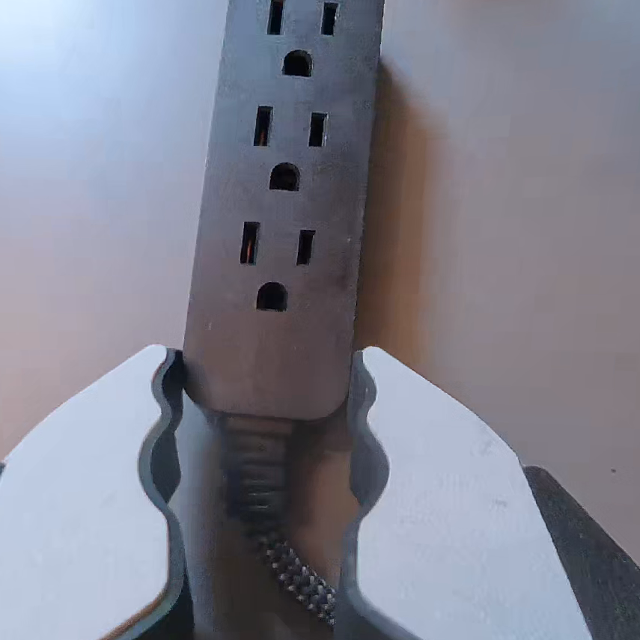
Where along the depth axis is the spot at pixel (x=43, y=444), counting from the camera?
0.09 m
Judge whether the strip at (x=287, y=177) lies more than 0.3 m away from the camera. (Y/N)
N
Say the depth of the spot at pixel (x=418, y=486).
0.09 m
